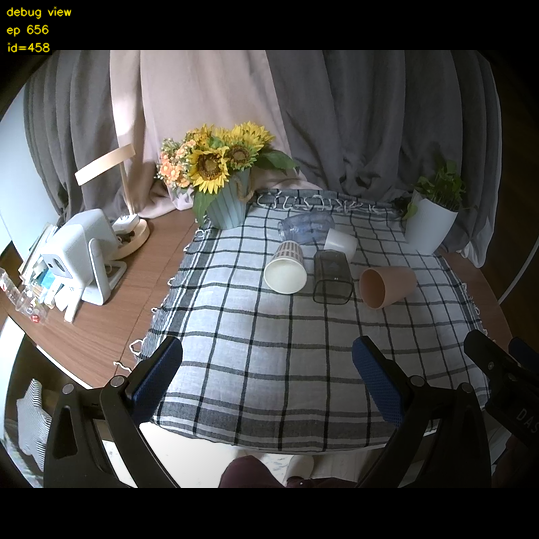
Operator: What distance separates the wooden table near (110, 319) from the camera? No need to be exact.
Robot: 0.35 m.
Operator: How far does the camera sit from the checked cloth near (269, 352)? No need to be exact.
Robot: 0.30 m.
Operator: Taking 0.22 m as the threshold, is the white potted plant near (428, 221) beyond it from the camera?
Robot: Yes.
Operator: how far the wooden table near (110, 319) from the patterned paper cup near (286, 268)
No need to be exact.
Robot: 0.38 m.
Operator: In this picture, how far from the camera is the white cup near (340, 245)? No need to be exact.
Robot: 0.39 m.
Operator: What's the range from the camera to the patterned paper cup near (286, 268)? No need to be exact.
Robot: 0.35 m.
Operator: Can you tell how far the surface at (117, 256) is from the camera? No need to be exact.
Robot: 0.47 m.
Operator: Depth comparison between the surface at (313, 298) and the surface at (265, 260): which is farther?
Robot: The surface at (265, 260).
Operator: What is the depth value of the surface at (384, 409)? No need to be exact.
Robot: 0.06 m.
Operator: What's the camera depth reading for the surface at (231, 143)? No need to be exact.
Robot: 0.35 m.
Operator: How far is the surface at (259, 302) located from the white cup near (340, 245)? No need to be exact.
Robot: 0.19 m.
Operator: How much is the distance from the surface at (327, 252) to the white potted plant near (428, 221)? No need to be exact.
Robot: 0.30 m.
